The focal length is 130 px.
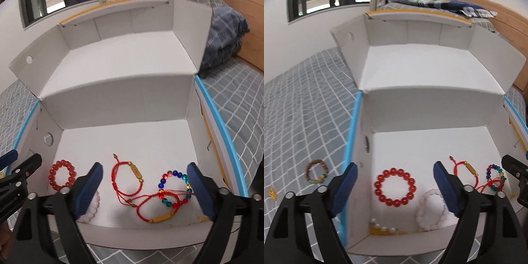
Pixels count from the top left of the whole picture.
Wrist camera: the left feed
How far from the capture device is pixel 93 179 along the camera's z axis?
3.59 inches

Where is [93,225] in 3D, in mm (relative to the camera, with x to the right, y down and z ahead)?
(-74, 164, 179)

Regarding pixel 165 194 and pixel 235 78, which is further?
pixel 235 78

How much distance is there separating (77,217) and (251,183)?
0.329 meters

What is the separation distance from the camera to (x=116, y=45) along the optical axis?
27.4 centimetres

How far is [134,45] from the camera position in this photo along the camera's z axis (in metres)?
0.255

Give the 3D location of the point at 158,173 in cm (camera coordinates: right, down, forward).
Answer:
(4.6, 7.3, 21.8)

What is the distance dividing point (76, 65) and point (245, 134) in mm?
438

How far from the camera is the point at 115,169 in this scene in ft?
0.768

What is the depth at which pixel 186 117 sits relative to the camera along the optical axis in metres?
0.268

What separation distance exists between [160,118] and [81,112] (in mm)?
176

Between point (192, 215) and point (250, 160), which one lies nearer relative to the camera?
point (192, 215)

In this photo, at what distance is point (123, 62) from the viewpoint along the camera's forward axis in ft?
0.732

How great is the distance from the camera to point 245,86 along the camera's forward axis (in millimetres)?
303

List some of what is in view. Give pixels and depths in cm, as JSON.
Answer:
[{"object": "crumpled blue blanket", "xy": [225, 35], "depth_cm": 23.7}]

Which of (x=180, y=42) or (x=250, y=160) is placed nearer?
(x=250, y=160)

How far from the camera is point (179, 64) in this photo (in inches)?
7.74

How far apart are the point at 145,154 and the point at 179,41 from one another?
27.6 centimetres
